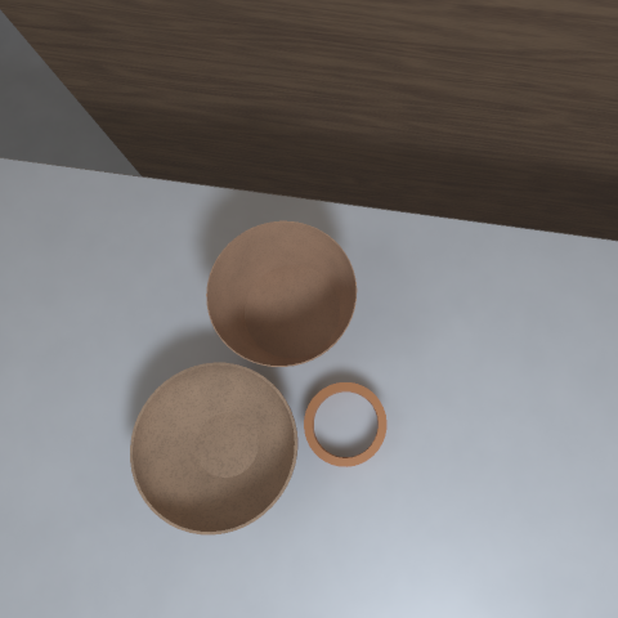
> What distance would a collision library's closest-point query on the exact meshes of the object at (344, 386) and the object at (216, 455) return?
About 0.016 metres.
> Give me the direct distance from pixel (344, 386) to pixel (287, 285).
About 0.147 metres.
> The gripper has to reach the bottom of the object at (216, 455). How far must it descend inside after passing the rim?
About 0.060 metres.
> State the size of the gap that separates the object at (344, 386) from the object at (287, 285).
About 0.038 metres.
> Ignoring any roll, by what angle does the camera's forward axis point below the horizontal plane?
About 76°.
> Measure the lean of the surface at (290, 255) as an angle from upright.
About 15°.
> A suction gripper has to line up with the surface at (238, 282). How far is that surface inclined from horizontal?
About 76°.
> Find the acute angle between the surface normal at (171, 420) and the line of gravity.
About 40°.
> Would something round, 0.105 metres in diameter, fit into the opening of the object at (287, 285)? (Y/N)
Y.
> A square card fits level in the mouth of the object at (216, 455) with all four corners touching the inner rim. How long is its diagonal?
About 0.172 metres.
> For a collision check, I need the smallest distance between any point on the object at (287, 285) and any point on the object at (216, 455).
About 0.012 metres.
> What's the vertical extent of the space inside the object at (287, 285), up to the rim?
About 0.093 metres.
